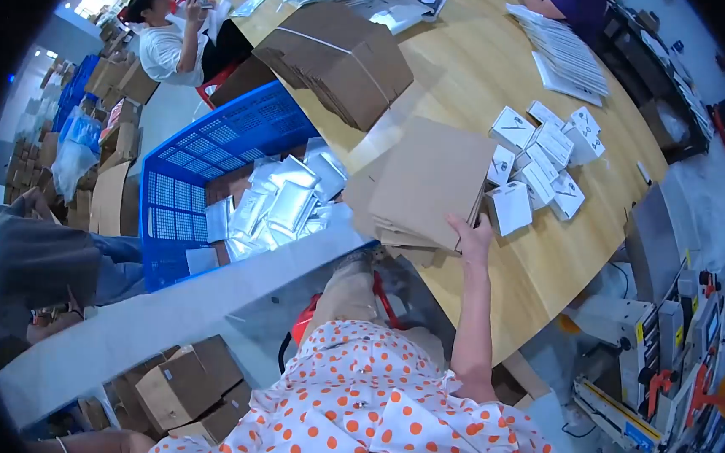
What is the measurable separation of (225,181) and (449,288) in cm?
140.4

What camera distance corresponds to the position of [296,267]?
532 mm

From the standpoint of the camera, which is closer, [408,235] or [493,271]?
[408,235]

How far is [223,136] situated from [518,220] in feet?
4.052

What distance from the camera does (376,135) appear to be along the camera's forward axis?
2.122ft

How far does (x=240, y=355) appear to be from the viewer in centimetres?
127.8

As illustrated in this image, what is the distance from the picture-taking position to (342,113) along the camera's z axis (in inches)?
24.24

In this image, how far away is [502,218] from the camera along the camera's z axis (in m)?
0.520

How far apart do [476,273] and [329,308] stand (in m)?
0.341

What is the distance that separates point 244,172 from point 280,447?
4.805ft

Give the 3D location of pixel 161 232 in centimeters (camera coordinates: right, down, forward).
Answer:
(-101.0, 0.4, 102.7)

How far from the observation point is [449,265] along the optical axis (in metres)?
0.576

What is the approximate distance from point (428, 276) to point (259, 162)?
47.01 inches

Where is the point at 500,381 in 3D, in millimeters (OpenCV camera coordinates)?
(815, 905, 1182)

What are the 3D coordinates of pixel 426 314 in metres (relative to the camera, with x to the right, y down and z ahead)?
(0.342, 0.463, 1.304)

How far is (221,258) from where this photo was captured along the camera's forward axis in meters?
1.290

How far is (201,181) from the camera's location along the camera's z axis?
1.386 metres

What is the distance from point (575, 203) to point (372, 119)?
1.908 ft

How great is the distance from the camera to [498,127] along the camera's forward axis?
56.2 centimetres
